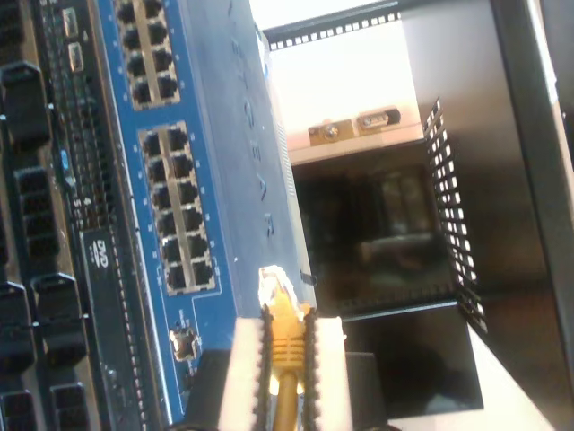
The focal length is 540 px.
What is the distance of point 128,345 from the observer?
273 mm

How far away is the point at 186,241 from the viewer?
0.282 metres

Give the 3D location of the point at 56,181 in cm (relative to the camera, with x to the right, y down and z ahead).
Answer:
(-12.0, -1.6, 27.7)

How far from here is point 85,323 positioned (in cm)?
27.7

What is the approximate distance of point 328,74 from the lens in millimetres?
926

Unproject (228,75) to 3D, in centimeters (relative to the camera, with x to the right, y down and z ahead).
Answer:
(-4.2, -9.0, 35.6)

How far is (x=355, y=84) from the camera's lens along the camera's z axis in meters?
0.913

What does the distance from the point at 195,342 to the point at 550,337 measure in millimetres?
194

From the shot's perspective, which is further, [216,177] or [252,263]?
[252,263]

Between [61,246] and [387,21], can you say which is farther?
[387,21]

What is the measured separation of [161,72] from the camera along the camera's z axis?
28.4 centimetres

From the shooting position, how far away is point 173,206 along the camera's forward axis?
11.13 inches

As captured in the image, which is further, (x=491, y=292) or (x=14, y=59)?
(x=491, y=292)

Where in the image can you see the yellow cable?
(285, 346)

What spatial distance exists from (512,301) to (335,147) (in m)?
0.585

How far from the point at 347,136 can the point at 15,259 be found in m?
0.701

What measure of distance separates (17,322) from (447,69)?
385 mm

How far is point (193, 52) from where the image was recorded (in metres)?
0.289
